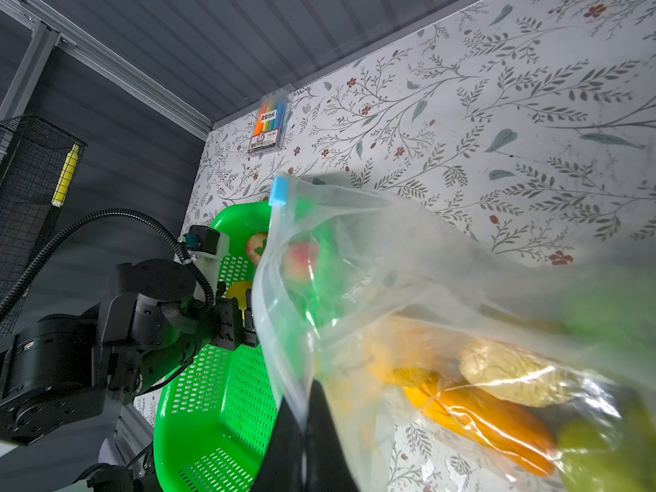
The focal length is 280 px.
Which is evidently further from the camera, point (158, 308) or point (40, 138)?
point (40, 138)

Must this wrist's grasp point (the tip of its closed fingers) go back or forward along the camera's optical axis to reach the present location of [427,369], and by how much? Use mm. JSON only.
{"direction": "forward", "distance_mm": 156}

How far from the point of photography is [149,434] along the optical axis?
22.30 inches

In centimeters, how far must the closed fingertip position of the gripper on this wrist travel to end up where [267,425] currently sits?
36.8

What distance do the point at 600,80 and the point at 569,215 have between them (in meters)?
0.130

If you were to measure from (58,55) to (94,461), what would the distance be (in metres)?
0.881

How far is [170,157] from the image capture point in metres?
0.748

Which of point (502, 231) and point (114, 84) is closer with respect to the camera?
point (502, 231)

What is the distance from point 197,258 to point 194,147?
2.009 ft

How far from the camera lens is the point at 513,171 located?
30.8cm

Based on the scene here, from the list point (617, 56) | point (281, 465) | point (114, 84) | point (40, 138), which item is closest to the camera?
point (281, 465)

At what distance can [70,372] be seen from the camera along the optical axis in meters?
0.203

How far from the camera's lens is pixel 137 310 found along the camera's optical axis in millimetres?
222

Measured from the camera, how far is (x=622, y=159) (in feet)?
0.861

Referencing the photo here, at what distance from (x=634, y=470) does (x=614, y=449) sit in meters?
0.010

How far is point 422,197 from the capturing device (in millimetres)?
357

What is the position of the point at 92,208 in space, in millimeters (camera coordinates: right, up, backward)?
(-557, 84, -606)

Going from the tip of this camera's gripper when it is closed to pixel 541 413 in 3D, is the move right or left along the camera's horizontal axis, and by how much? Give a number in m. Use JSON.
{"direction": "right", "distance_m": 0.163}

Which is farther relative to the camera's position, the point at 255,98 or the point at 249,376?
the point at 255,98

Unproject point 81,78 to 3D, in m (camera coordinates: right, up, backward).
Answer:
(-0.570, 0.364, -0.584)

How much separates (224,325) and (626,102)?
45.8 cm

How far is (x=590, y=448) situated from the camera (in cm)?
19.8

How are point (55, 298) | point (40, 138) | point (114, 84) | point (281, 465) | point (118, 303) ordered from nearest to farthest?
point (281, 465), point (118, 303), point (40, 138), point (55, 298), point (114, 84)

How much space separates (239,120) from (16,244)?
526 millimetres

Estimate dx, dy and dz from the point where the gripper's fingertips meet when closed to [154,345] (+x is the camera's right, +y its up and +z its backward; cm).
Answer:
(-14.4, -3.4, -13.8)

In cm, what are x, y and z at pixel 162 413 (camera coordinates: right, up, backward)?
(-24.8, -23.5, -40.0)

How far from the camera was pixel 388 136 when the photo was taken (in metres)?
0.411
